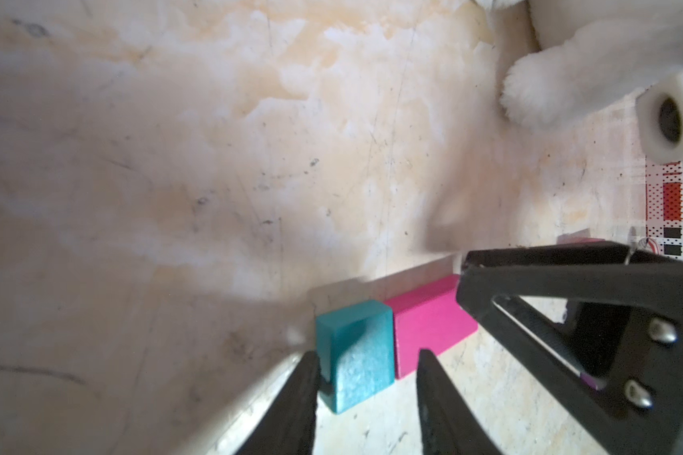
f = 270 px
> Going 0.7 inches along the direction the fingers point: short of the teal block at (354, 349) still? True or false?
False
